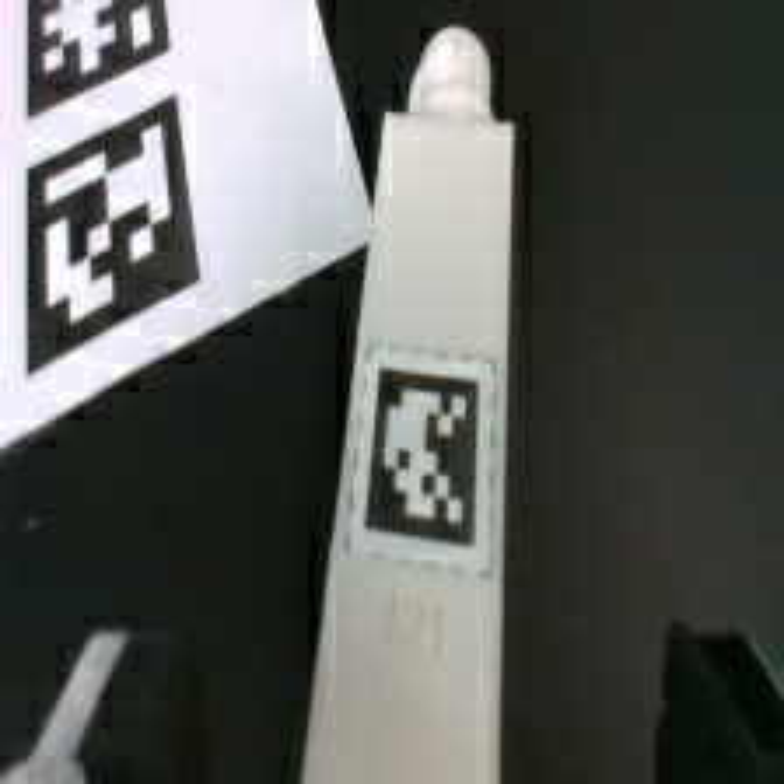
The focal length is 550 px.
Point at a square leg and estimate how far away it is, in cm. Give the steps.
Pixel: (439, 281)
Opposite edges: (350, 404), (504, 410)
Apparent span = √((504 - 350)² + (410 - 404)²) = 154 px
Physical span ≈ 3.0 cm
Distance = focal length · physical span / apparent span = 550 · 3.0 / 154 = 10.7 cm
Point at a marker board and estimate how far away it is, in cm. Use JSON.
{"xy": [141, 211], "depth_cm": 16.9}
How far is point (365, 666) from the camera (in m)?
0.091
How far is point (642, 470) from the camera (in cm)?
13.3
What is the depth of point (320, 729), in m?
0.089
